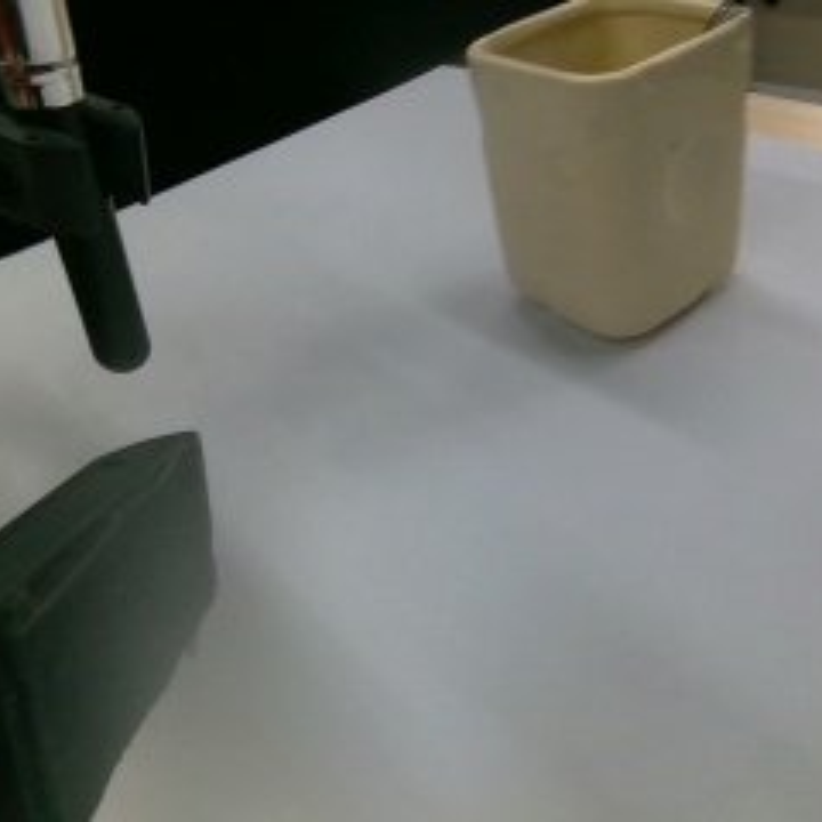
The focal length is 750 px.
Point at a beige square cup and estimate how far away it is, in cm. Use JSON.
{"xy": [611, 83], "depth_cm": 22.8}
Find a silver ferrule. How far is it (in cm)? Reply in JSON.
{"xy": [49, 73], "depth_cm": 17.4}
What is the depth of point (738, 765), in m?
0.177
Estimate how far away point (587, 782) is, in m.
0.181
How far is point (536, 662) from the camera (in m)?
0.206
